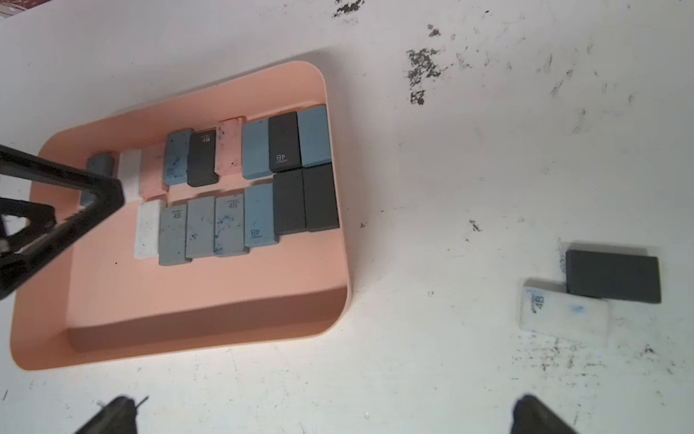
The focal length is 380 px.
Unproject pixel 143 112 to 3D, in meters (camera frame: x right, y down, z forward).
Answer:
(-0.173, -0.083, 0.309)

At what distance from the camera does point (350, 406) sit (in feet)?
0.840

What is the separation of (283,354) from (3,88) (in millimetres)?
452

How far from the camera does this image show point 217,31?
36.1 cm

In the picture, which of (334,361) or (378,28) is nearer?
(334,361)

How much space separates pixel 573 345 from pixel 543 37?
0.661 feet

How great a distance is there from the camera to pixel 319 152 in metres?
0.291

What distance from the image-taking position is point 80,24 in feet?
1.353

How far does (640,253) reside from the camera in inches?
9.51

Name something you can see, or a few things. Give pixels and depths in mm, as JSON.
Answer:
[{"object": "white eraser", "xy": [563, 315], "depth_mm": 234}, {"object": "black eraser", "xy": [612, 275], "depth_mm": 234}]

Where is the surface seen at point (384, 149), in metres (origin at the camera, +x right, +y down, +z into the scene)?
(0.028, -0.049, 0.292)

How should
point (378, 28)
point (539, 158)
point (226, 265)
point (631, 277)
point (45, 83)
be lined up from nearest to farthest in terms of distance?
point (631, 277), point (539, 158), point (226, 265), point (378, 28), point (45, 83)

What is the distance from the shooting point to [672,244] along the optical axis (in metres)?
0.239

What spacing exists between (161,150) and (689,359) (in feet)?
1.285

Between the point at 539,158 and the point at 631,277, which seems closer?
the point at 631,277

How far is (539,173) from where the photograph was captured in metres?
0.265

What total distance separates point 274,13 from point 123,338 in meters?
0.299

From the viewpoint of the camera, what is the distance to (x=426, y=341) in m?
0.255
